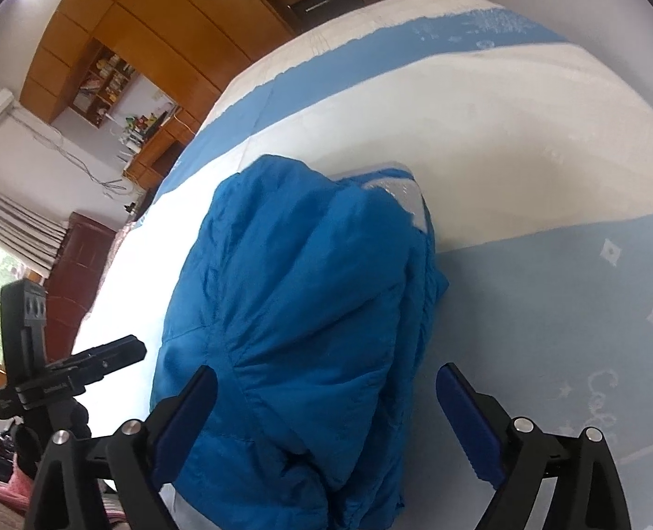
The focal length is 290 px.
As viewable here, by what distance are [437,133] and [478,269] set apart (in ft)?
0.522

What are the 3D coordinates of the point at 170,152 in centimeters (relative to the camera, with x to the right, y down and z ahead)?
(-145.9, -108.5, 227.7)

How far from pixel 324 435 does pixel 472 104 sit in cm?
33.5

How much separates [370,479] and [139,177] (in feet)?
10.588

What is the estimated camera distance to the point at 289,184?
6.55 inches

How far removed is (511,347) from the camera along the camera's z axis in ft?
0.481

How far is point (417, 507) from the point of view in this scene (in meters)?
0.126

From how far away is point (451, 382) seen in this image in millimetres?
90

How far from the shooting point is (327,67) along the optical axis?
0.512 m

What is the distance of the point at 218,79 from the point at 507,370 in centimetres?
234.0

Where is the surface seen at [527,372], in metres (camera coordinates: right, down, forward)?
(0.123, 0.063, 0.134)

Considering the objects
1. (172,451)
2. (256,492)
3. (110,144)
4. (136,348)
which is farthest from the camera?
(110,144)

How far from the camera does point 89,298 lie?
182.5 cm

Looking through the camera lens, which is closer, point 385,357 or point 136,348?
point 385,357

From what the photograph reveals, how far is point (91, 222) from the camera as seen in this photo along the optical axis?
6.397 feet

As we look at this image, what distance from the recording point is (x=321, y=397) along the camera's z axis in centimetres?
11.2

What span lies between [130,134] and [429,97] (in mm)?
3337

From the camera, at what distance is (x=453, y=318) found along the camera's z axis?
0.176 metres

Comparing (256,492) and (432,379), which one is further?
(432,379)

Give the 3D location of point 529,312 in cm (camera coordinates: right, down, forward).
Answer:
(13.0, 2.8, 14.9)

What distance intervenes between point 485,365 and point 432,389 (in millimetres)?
37

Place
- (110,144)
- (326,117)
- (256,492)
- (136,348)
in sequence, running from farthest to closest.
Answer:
(110,144) > (326,117) > (136,348) > (256,492)
